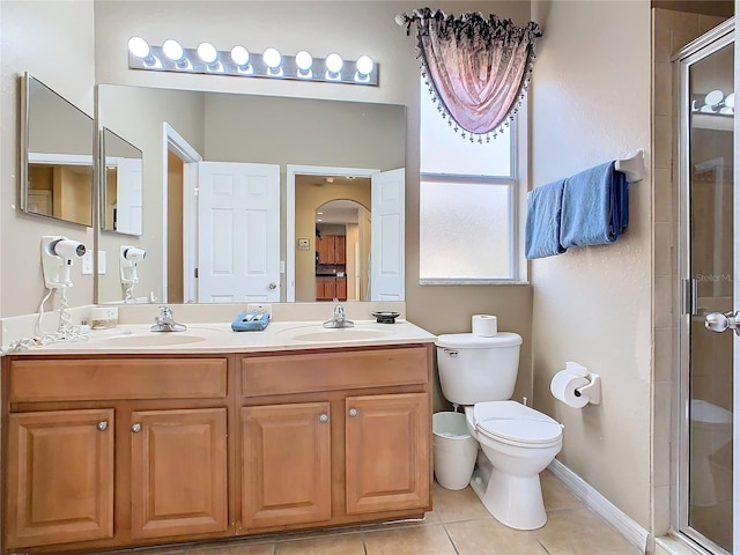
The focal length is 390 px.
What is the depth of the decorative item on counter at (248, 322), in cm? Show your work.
Endpoints: (231, 323), (270, 321)
Real size ≈ 18.2 cm
Apparent size = √((270 - 231)² + (323 - 321)²) = 39 px
Distance = focal length × real size / apparent size = 390 × 18.2 / 39 = 182.0 cm
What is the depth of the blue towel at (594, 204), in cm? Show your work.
Endpoints: (597, 165), (597, 245)
Real size ≈ 33.7 cm
Apparent size = 245 - 165 = 80 px
Distance = focal length × real size / apparent size = 390 × 33.7 / 80 = 164.3 cm
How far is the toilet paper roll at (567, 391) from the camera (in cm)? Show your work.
Endpoints: (550, 382), (589, 382)
Real size ≈ 17.8 cm
Apparent size = 589 - 550 = 39 px
Distance = focal length × real size / apparent size = 390 × 17.8 / 39 = 178.0 cm
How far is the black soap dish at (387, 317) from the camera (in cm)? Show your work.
Endpoints: (372, 315), (400, 315)
Real size ≈ 15.1 cm
Apparent size = 400 - 372 = 28 px
Distance = focal length × real size / apparent size = 390 × 15.1 / 28 = 210.3 cm
